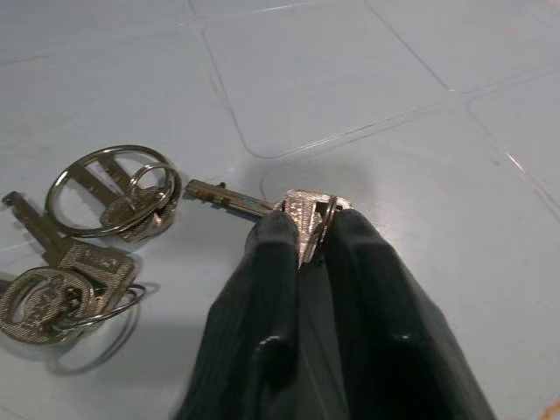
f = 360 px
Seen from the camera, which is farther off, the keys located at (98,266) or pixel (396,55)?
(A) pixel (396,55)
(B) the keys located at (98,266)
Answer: (A)
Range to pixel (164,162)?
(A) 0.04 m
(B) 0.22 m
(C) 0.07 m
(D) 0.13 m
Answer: (D)
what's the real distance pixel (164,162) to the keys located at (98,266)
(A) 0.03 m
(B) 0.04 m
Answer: (B)
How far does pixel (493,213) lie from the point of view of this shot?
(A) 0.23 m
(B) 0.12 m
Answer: (B)
